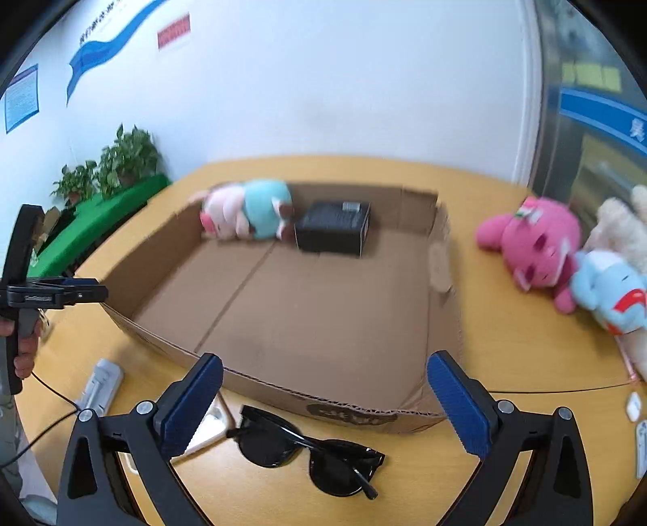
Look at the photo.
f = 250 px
Q1. I want to know how far the teal shirt at column 246, row 211 is from the camera. [cm] No need to be exact. Write numbers in words.
A1. thirty-eight centimetres

Q2. 60 centimetres — is the shallow cardboard box at column 316, row 307 closer than that to the camera? (Y/N)
A2. Y

Q3. Which has more distance from the camera: the spot at column 201, row 180 or the pink plush at column 533, row 242?
A3. the spot at column 201, row 180

Q4. How far are the pink plush at column 533, row 242 and the teal shirt at column 246, row 211 from each other (cm)? No need to be exact. Write numbers in words.
A4. forty-four centimetres

Q5. Depth difference? the spot at column 376, row 82 vs. the small black box at column 333, row 226. [cm] No need to be exact. Write numbers in words.
A5. twenty-five centimetres

Q6. What's the depth to the spot at column 460, row 134 (cm)? No need to be exact. Write numbers in words.
A6. sixty-four centimetres

